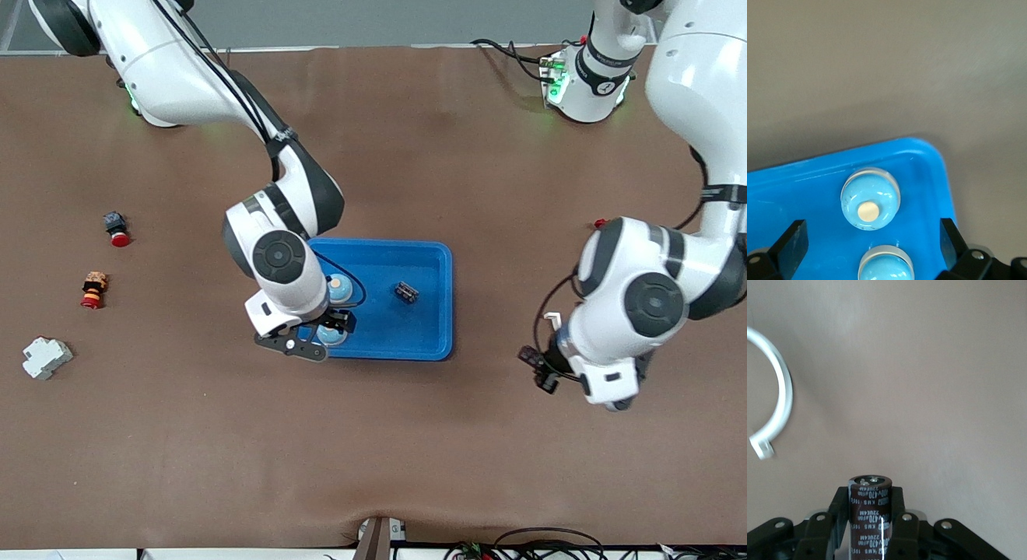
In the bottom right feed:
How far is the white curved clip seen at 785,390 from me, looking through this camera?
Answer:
Roughly 28.0 cm.
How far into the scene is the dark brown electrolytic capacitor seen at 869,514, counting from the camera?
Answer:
Maybe 13.8 cm.
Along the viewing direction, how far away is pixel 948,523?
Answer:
Maybe 10.9 cm.
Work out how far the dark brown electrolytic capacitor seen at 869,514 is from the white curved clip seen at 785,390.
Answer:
Close to 20.7 cm.
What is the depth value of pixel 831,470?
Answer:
32.2 cm.
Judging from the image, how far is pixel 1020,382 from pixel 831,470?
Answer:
My estimate is 28.8 cm.
